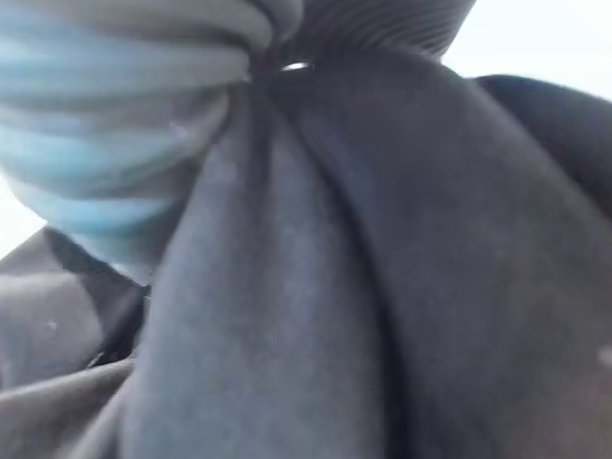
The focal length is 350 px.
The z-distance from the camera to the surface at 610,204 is 7 centimetres.
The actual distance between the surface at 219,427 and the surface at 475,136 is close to 7 centimetres.
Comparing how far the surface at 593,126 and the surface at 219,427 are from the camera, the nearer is the surface at 219,427.
